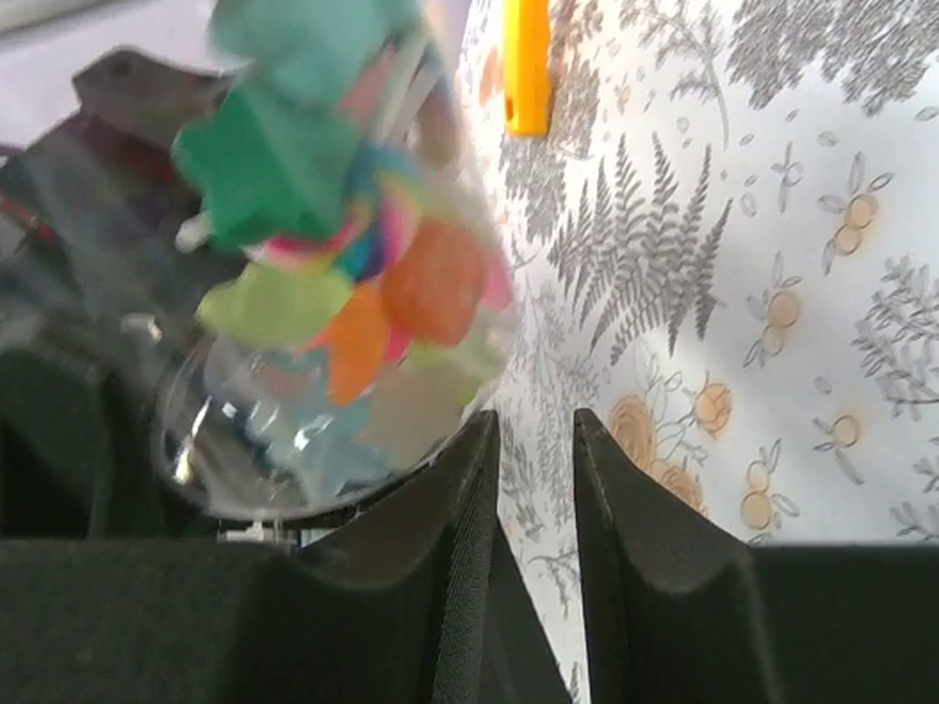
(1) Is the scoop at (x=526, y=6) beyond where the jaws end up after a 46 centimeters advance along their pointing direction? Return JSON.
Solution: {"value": false}
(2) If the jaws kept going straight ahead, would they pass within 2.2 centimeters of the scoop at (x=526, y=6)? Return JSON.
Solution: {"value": false}
